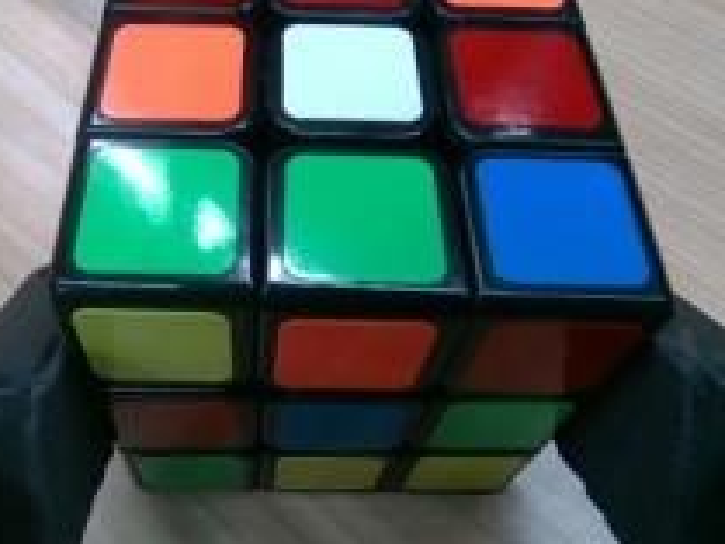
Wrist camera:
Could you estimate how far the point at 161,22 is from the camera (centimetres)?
7.4 cm
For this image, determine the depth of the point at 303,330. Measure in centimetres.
6.4 cm
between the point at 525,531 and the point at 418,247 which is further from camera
the point at 525,531
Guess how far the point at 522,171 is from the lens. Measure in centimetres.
7.0 cm
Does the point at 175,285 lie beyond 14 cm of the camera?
no
